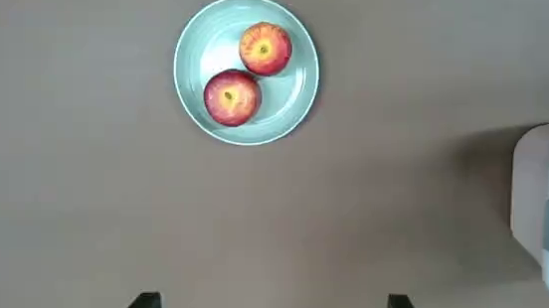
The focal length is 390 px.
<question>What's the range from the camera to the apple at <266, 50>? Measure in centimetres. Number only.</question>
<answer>48.1</answer>
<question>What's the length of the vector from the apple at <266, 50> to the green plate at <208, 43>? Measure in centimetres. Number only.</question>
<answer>10.5</answer>
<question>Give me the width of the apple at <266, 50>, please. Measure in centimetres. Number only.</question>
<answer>6.6</answer>
